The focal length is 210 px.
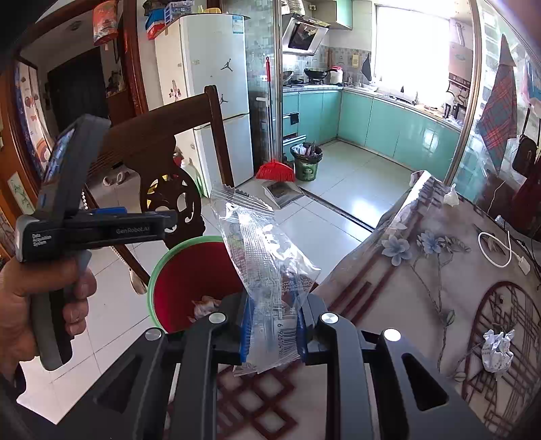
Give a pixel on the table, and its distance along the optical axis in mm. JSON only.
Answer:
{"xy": [423, 304], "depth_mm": 225}

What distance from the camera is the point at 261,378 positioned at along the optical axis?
7.09 inches

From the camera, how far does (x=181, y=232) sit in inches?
21.20

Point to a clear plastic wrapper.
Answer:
[267,267]

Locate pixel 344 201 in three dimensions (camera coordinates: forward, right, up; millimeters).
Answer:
(1621, 597, 221)

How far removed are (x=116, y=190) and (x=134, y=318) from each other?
1744mm

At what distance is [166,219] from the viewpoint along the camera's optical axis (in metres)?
0.194

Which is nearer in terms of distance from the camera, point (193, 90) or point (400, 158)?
point (193, 90)

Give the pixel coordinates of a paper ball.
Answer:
[497,351]

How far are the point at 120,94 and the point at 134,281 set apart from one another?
2.681 meters

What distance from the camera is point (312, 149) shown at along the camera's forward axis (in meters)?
1.695

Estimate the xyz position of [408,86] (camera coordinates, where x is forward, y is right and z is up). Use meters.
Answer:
(1.778, 1.791, 1.843)

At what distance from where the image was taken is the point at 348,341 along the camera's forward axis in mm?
62

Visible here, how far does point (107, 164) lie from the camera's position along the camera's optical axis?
32.9 cm

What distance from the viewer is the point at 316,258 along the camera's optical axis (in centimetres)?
123.3

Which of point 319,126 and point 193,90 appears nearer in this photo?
point 193,90

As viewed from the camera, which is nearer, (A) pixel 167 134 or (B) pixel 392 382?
(B) pixel 392 382

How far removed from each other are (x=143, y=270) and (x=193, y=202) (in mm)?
231

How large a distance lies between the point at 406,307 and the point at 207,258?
0.407m

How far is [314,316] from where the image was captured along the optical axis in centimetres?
8.2
